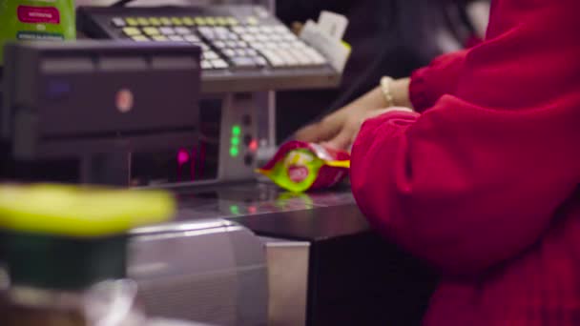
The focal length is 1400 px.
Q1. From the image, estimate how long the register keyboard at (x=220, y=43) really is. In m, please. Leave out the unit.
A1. 0.39

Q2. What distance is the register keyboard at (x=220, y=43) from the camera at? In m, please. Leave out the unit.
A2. 2.02

